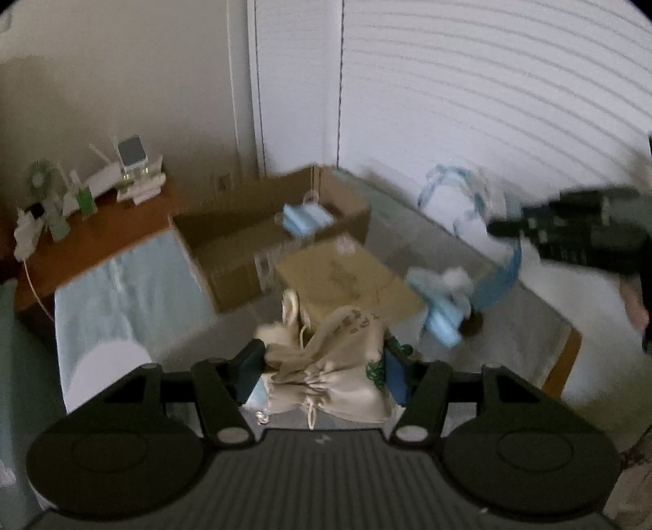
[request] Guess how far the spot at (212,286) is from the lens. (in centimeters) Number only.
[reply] 29
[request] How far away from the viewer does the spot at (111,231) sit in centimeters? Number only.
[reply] 54
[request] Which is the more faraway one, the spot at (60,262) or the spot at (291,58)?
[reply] spot at (291,58)
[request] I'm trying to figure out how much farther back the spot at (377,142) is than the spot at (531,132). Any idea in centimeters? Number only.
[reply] 23
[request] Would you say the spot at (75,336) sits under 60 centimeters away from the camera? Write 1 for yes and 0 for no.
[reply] 1
